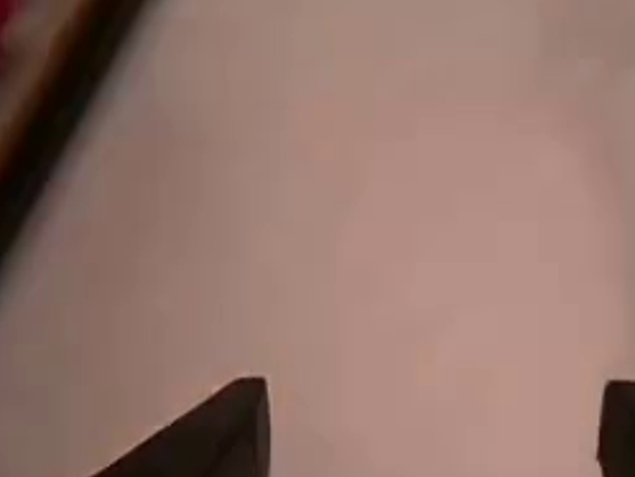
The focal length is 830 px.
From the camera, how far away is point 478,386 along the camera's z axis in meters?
0.344

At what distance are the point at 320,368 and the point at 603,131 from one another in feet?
0.594

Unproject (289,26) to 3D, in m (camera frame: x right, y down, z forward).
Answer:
(-0.013, -0.103, 0.411)

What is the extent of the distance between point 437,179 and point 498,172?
0.097ft

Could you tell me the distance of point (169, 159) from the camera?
14.98 inches

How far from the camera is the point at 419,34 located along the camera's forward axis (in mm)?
412

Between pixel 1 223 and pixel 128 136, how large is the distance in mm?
67

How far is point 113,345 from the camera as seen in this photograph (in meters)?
0.347

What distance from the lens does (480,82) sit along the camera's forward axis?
40.3 centimetres

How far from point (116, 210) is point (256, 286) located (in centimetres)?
7.1

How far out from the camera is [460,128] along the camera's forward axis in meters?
0.392

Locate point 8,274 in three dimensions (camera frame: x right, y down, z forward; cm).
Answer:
(-12.9, 1.6, 35.6)

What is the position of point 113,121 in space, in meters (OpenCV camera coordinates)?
(-0.092, -0.053, 0.387)

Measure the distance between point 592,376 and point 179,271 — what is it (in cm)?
18.4

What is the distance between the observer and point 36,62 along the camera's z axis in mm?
383

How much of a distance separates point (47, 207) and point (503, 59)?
22.6 centimetres

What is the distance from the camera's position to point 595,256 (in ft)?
1.211

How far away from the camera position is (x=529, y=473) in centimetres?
33.0
